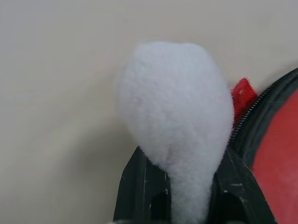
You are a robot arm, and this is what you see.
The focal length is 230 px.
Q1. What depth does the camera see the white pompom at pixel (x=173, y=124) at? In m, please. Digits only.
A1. 0.060

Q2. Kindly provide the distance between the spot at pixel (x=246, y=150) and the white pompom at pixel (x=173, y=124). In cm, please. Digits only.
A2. 5.3

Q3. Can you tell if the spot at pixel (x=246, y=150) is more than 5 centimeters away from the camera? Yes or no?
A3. yes

